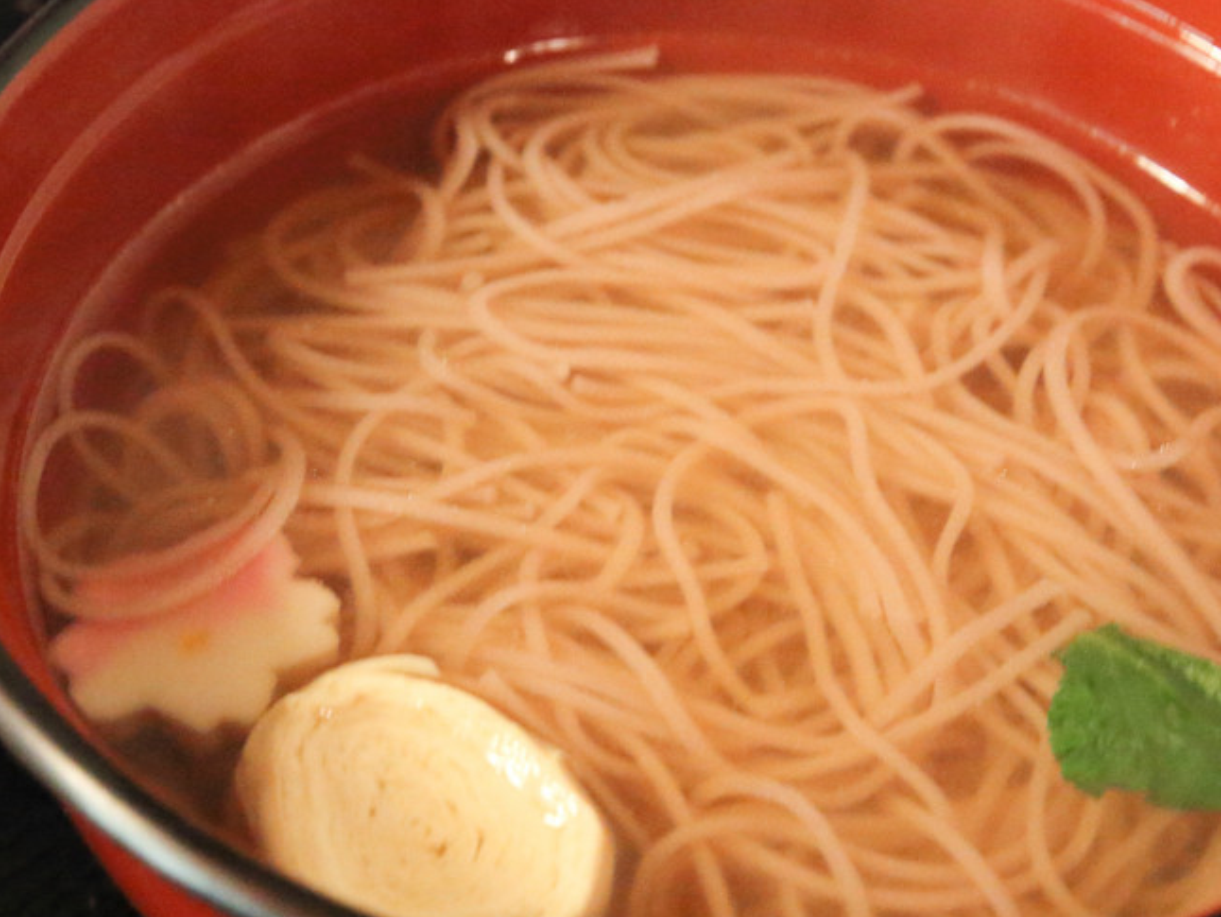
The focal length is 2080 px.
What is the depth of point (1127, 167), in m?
0.262
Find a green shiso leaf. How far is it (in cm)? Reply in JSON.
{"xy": [1184, 726], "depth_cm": 20.9}
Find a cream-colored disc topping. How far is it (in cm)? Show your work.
Pixel: (424, 812)
Edge pixels: (257, 723), (603, 900)
Size in the image = √((603 - 257)² + (900 - 723)²) = 389 px
Real size ≈ 3.7 cm
Depth = focal length · real size / size in the image = 2080 · 3.7 / 389 = 19.8 cm
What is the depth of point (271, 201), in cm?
26.0
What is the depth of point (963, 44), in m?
0.261
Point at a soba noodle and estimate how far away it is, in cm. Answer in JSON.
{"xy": [762, 494], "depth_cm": 23.2}
